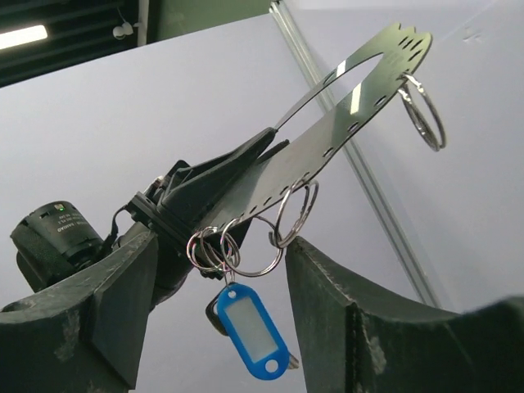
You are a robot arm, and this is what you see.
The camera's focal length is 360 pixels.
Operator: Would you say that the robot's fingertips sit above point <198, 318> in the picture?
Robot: Yes
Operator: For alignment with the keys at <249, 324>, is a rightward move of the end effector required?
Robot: Yes
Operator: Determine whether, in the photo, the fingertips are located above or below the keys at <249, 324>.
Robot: Above
